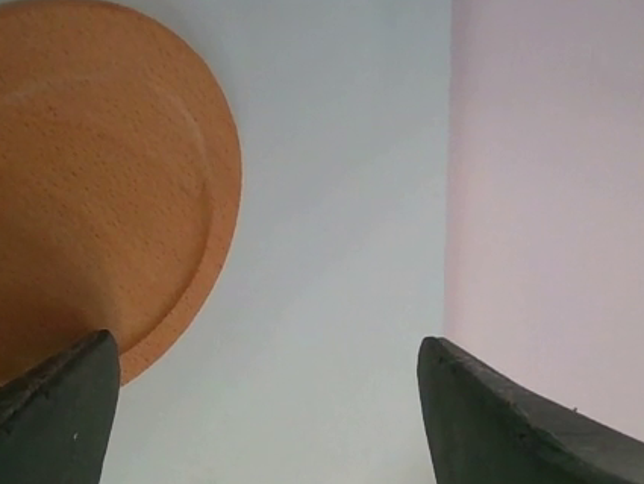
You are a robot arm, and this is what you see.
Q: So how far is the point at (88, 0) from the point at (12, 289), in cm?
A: ~5.8 cm
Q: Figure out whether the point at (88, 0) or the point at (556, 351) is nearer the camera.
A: The point at (88, 0) is closest.
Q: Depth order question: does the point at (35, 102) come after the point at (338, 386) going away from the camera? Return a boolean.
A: false
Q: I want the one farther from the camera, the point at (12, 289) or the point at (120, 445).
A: The point at (120, 445) is deeper.
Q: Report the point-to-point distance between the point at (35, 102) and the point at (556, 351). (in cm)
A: Roughly 23.3 cm.
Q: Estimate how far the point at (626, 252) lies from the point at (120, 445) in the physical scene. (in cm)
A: They're about 17.9 cm apart.
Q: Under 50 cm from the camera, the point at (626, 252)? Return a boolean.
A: true
